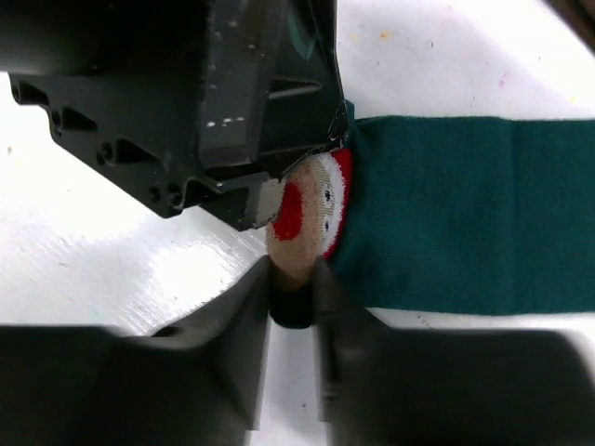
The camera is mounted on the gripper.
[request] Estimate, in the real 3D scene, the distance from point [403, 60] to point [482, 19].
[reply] about 4.2 centimetres
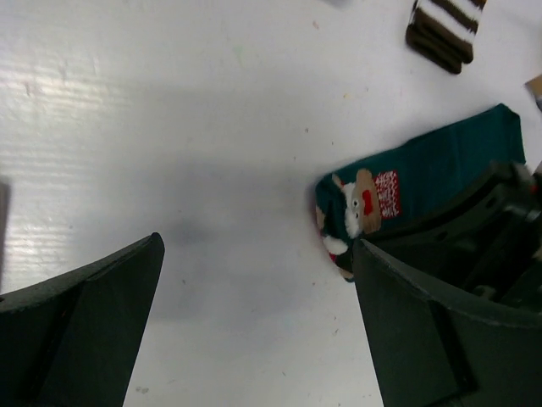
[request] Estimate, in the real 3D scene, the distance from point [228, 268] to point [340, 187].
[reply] about 10.6 centimetres
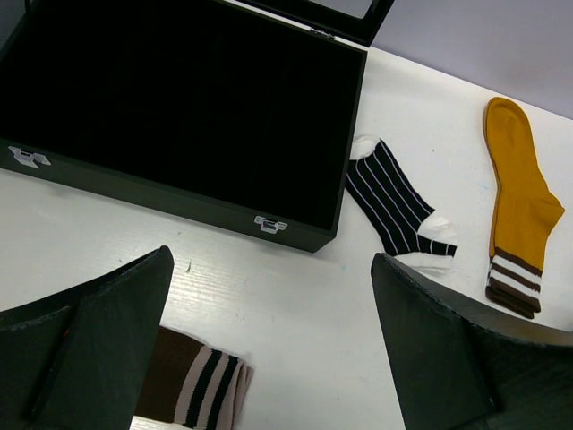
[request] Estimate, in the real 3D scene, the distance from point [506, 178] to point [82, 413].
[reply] about 55.9 centimetres
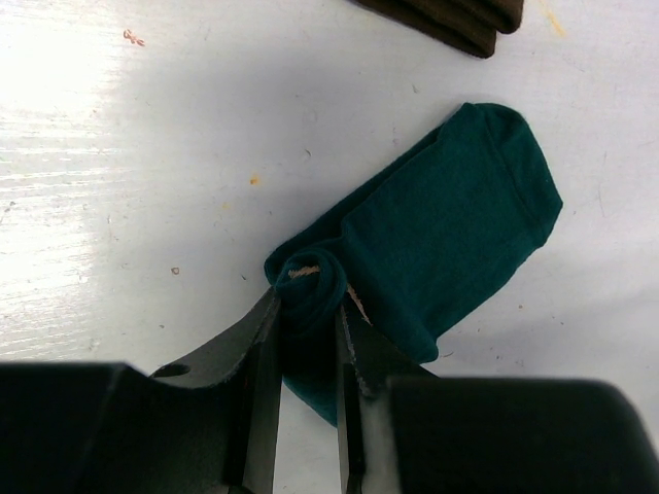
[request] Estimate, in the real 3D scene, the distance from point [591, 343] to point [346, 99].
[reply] about 22.6 centimetres
